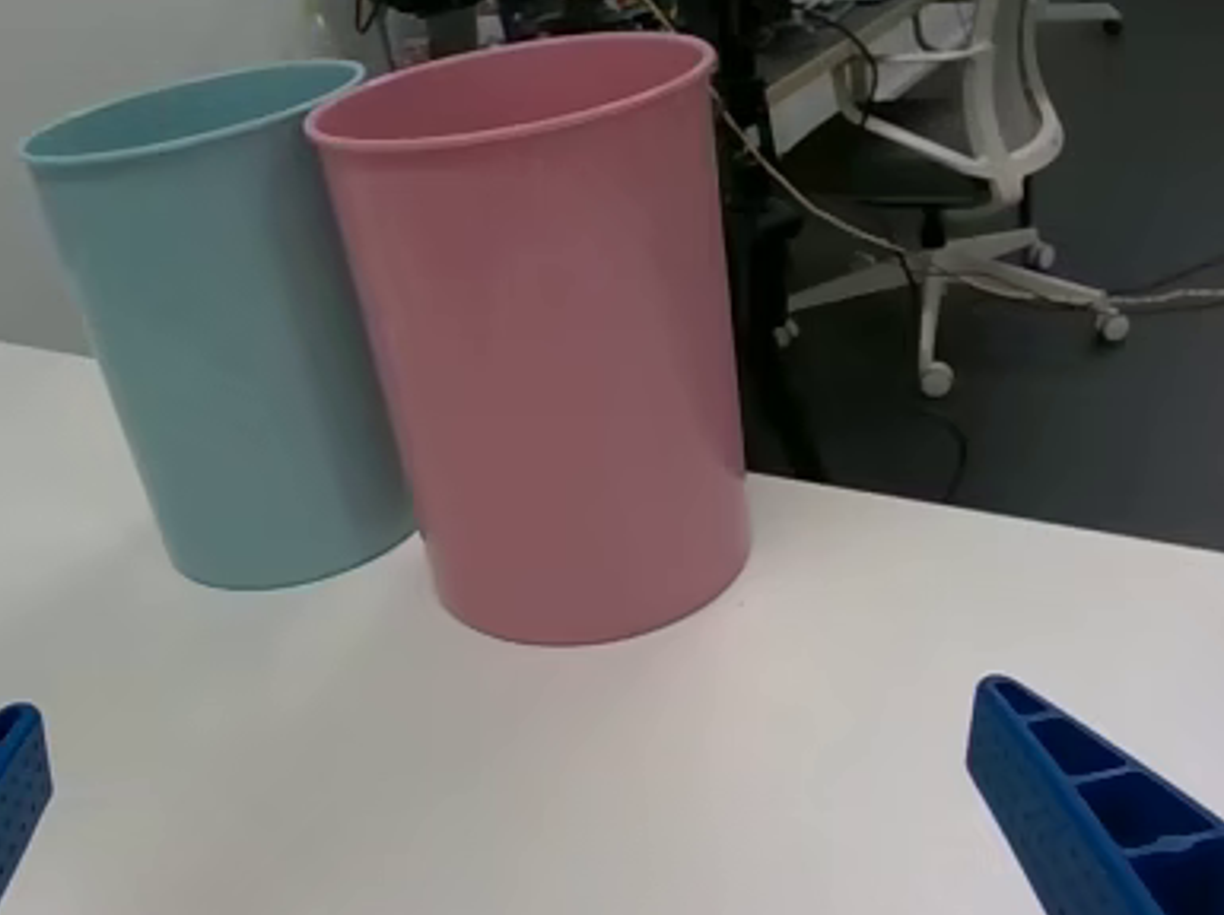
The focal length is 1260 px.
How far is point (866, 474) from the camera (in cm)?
215.2
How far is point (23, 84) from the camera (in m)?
1.710
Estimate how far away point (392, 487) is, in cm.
61.0
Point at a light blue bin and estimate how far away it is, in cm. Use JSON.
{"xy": [211, 277], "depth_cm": 53.5}
